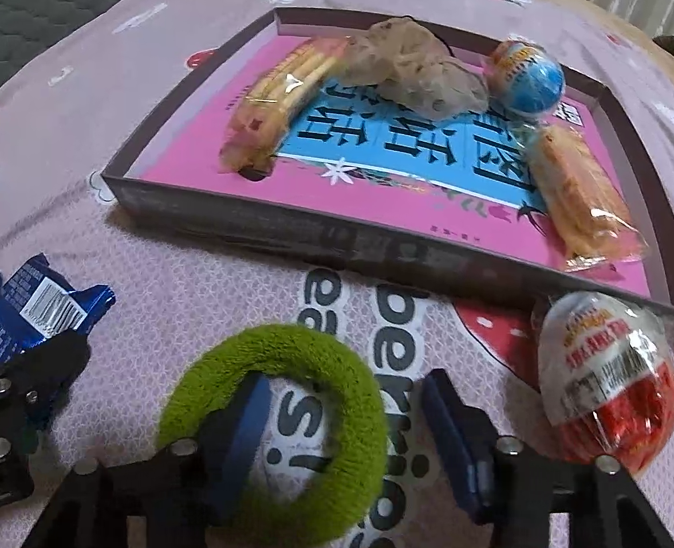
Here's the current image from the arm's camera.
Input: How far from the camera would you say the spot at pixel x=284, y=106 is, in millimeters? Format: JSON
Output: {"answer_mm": 157}
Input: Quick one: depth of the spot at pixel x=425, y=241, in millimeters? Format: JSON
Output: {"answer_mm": 122}
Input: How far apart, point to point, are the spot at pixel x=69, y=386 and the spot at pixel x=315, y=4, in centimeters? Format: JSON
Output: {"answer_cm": 40.3}
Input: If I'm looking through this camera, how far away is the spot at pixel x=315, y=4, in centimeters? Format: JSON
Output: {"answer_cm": 30.4}
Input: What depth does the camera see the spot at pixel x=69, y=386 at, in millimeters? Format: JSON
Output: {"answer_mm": 114}
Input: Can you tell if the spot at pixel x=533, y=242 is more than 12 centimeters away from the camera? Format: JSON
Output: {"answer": true}
